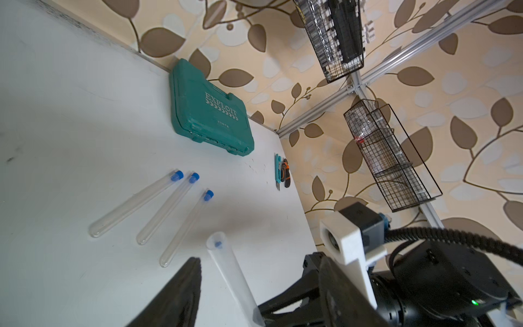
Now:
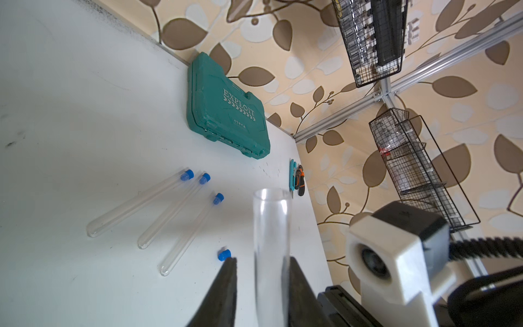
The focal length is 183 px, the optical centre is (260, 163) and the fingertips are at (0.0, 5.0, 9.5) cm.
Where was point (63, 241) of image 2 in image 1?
[69, 242]
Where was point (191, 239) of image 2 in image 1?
[186, 234]
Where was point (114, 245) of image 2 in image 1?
[115, 243]
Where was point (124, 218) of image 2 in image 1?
[122, 219]
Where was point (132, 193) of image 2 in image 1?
[127, 195]
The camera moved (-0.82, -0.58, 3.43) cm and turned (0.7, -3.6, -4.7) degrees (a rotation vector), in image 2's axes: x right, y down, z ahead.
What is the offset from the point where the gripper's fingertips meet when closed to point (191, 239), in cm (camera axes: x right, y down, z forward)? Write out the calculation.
Match in image 1: (186, 234)
Lens distortion: small, but non-square pixels can throw off triangulation
Estimated depth ≈ 30.5 cm
Right of the camera ≈ -11.6 cm
Down from the camera ≈ 12.0 cm
Offset = (right, down, depth) − fingertips = (-11.6, 12.0, 30.5) − (0.0, 5.0, 9.5) = (-11.6, 7.0, 21.0) cm
Between the fingers? no
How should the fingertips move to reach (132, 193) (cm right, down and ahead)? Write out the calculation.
Match in image 1: (127, 195)
Lens distortion: small
Corrected for the turn = (127, 195) rotated by (-0.7, 3.6, 4.7) degrees = (141, 186)
Disparity in x = 141 − 132 = 9 px, too small to triangulate
Estimated depth ≈ 26.0 cm
Right of the camera ≈ -18.3 cm
Down from the camera ≈ 4.0 cm
Offset = (right, down, depth) − fingertips = (-18.3, 4.0, 26.0) − (0.0, 5.0, 9.5) = (-18.3, -1.0, 16.5) cm
Between the fingers? no
